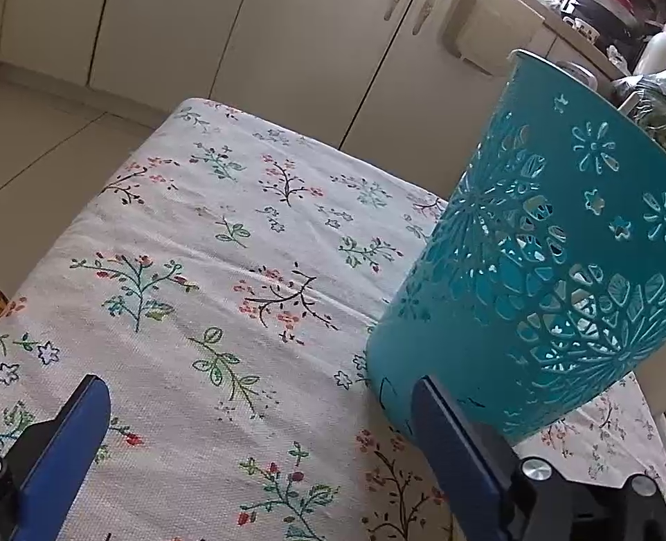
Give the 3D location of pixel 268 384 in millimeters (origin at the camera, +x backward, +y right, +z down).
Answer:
(-174, -26, 48)

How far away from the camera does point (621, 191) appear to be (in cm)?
10.3

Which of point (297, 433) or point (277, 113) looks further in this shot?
point (277, 113)

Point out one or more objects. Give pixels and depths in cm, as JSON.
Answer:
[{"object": "tabletop", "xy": [192, 301], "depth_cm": 18.4}, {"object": "basket", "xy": [559, 287], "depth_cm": 12.5}]

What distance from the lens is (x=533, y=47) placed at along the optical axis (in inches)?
35.06

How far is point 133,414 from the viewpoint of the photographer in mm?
133

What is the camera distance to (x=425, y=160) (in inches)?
43.45

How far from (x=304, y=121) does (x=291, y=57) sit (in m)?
0.173

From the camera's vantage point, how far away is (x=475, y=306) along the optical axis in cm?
15.0

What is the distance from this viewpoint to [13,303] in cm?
13.8

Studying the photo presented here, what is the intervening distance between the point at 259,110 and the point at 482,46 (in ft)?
1.907

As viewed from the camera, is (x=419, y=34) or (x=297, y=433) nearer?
(x=297, y=433)

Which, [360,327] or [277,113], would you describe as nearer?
[360,327]

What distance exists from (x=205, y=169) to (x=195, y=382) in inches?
6.18

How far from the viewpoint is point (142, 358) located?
0.495 ft

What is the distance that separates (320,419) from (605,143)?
0.148 metres

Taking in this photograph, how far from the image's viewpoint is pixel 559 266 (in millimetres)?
123

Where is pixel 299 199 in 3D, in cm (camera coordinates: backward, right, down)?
(-29.0, -2.3, -4.9)
